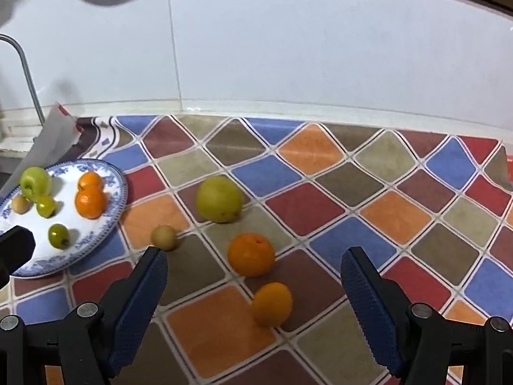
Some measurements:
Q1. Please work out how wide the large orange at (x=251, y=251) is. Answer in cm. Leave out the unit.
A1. 4.2

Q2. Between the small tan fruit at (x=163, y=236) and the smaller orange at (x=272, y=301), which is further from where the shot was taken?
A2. small tan fruit

